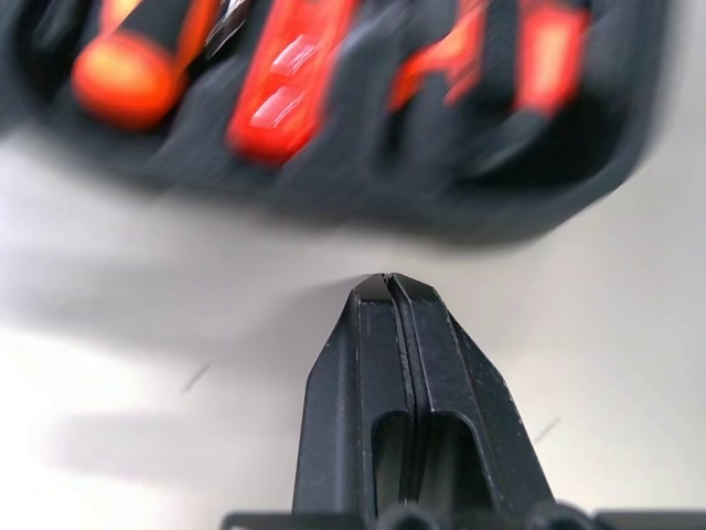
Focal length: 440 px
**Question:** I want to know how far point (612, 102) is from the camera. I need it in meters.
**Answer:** 0.095

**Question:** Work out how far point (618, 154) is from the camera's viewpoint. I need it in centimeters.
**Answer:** 9.6

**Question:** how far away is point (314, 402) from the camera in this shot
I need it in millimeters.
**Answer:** 62

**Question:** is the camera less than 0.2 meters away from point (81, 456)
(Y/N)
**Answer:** Y

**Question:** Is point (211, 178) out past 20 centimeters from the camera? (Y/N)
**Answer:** N

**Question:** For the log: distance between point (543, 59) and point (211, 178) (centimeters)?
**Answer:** 7.7

